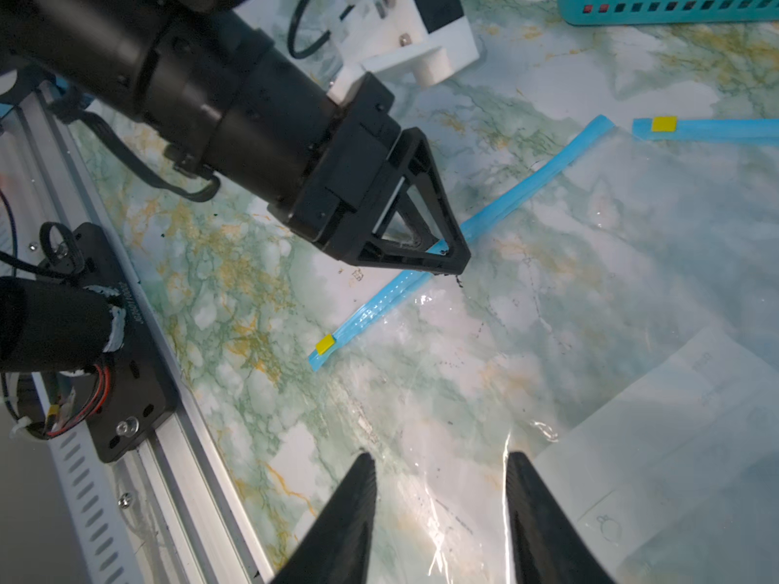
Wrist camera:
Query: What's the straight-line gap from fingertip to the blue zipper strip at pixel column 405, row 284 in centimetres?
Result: 15.3 cm
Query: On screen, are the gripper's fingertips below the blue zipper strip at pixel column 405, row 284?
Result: yes
